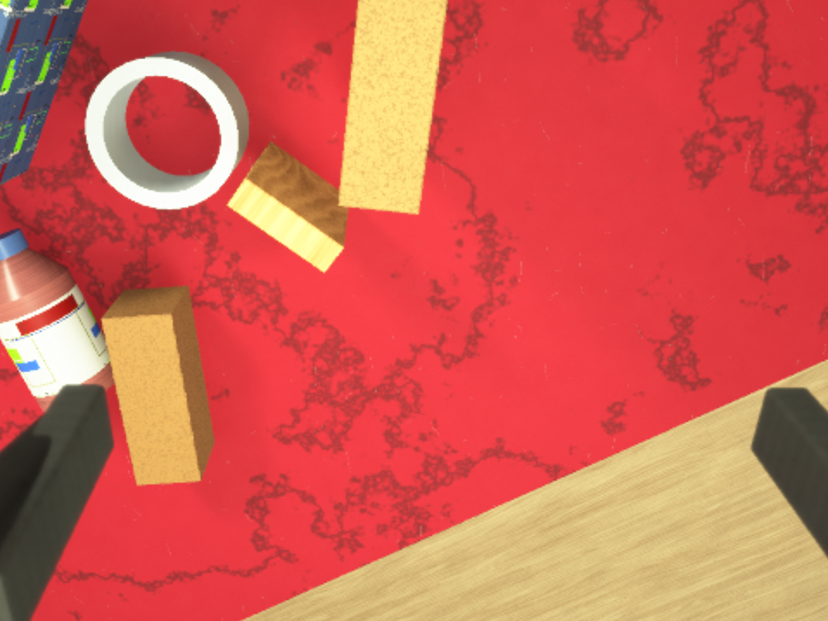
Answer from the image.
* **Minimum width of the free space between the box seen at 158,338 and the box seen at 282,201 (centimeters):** 11cm
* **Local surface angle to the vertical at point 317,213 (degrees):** 0 degrees
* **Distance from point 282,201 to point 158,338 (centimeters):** 16cm
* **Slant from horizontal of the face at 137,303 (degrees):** 90 degrees
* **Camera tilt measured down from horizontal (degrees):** 66 degrees
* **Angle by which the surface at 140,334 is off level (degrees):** 0 degrees
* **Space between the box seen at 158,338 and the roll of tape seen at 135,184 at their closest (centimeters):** 7cm
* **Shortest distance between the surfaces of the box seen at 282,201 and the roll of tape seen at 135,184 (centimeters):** 1cm
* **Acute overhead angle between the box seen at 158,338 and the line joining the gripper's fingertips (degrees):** 85 degrees
